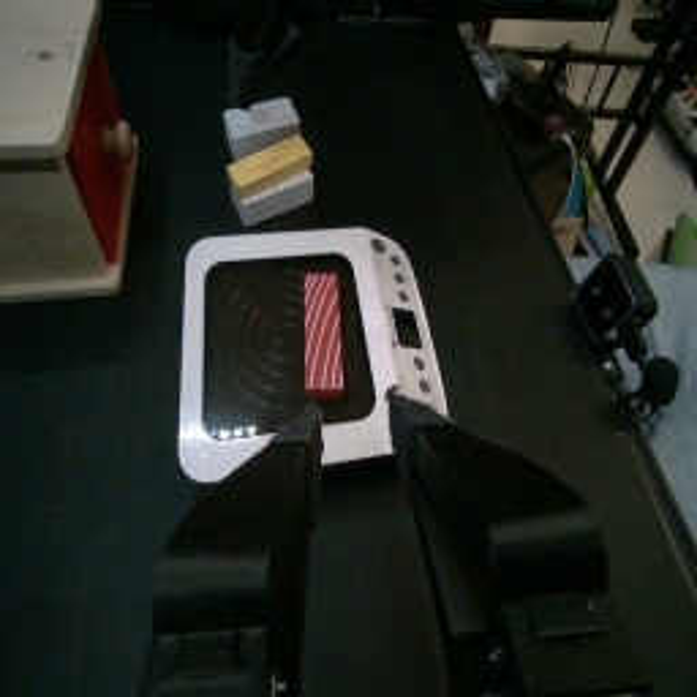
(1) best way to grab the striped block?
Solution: Pinch it across its narrow sides.
(2) Pixel (200, 575): less than 6.8 in from camera?
Solution: yes
(3) What distance is pixel (251, 295) from the camera at in inches? No need to be exact.
Solution: 12
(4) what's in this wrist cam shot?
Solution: A black gripper is over a dark table, in front of a white-framed cooktop-like device with a red and white striped block on it, with more blocks and a wooden box with a red door behind.
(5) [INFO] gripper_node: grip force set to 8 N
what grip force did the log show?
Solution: 8 N
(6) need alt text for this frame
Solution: Robot gripper reaching toward a striped block on a white-framed device with a black panel.
(7) how far between pixel (200, 575) and the white scale at (202, 409)
In inches, please. No need to be exact.
Solution: 8
(8) Which is further into the scene, pixel (622, 96) or the white scale at (202, 409)?
Solution: pixel (622, 96)
